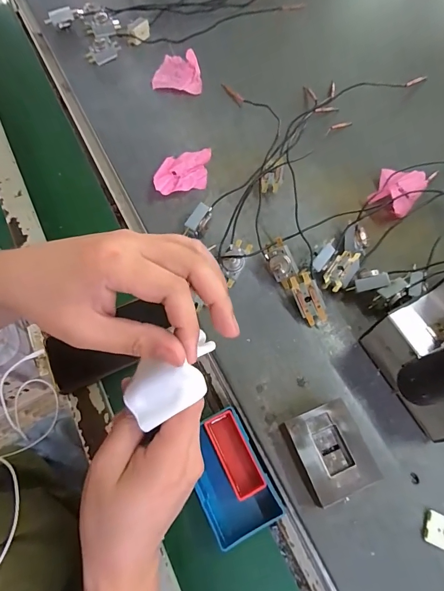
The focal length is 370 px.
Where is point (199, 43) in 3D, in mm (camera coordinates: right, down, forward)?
(-39, -440, 638)

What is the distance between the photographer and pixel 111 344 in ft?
0.684

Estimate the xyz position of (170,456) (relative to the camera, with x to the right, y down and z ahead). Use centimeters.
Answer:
(-3.0, 9.4, 21.4)

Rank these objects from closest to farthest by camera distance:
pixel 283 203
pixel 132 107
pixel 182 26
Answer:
pixel 283 203
pixel 132 107
pixel 182 26

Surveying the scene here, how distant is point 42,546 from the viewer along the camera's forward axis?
1.161ft

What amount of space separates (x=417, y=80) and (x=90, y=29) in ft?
1.814

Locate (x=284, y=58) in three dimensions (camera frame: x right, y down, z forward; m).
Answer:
(0.116, -0.441, 0.681)

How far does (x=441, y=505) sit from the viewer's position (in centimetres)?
35.1

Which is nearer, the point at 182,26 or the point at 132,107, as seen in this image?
the point at 132,107

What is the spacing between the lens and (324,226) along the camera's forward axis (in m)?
0.482

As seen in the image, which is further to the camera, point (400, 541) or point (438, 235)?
point (438, 235)

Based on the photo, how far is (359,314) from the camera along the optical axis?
443 millimetres

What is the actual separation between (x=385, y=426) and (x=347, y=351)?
8.6cm

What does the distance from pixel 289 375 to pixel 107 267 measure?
271mm

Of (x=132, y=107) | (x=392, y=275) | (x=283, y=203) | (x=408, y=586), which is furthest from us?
(x=132, y=107)

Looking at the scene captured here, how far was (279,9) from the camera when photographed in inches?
25.75

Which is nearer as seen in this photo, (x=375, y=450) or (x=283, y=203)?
(x=375, y=450)

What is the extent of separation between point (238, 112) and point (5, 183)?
1.181 feet

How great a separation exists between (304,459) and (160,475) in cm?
18.4

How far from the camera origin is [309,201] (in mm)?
509

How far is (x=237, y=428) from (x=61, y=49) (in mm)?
665

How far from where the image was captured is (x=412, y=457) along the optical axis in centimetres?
37.2

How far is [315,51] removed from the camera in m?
0.682
